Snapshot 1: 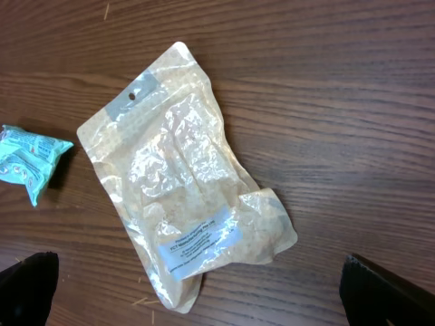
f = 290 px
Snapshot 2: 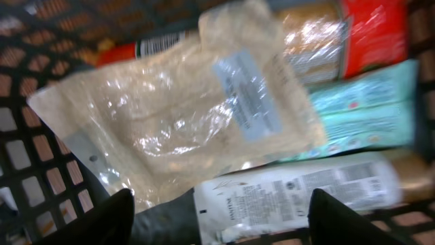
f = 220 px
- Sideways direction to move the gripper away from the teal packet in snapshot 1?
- right
